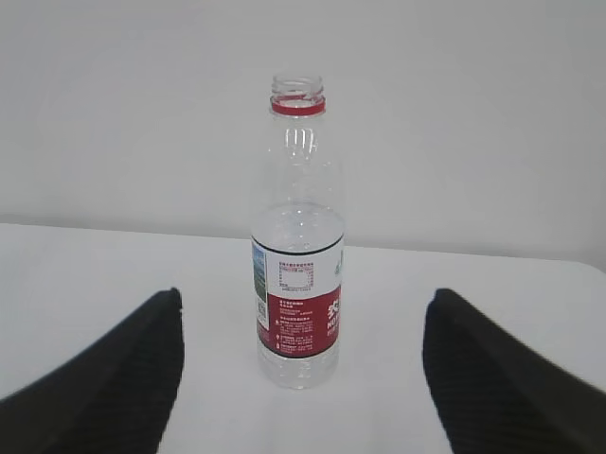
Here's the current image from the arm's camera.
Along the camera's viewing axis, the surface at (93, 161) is 51.2 cm out.
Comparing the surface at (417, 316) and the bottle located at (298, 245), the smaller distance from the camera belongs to the bottle located at (298, 245).
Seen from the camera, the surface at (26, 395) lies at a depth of 7.2 cm.
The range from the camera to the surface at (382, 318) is 40.8 cm.
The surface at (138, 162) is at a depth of 50.6 cm.
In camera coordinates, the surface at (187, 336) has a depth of 39.0 cm.
